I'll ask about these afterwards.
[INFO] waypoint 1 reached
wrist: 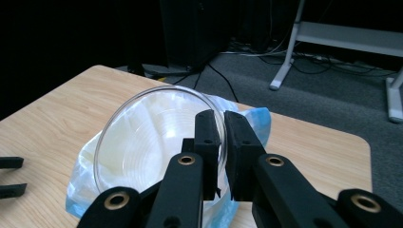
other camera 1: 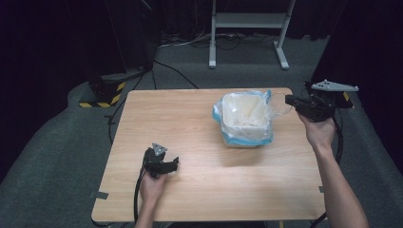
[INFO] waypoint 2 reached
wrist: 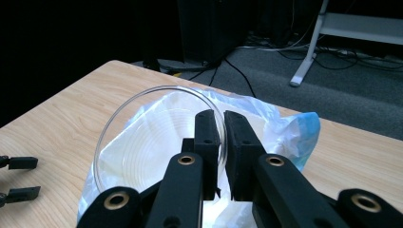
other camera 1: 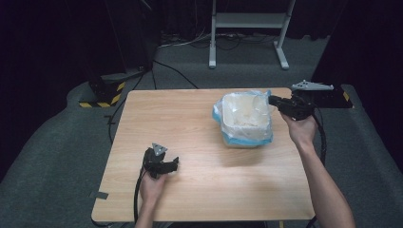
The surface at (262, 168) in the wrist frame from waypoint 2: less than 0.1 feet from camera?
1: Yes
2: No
2: No
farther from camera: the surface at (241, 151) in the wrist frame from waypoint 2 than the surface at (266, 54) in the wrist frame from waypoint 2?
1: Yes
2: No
2: No
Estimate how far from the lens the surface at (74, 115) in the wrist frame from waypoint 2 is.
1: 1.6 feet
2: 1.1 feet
1: 1.6 feet
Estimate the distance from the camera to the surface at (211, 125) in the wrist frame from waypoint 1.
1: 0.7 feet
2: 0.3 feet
2: 0.3 feet
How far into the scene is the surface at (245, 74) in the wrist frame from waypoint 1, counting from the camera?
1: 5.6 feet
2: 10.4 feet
1: 5.6 feet
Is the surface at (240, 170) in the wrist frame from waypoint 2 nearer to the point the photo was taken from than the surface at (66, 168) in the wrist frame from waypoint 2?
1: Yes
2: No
1: Yes
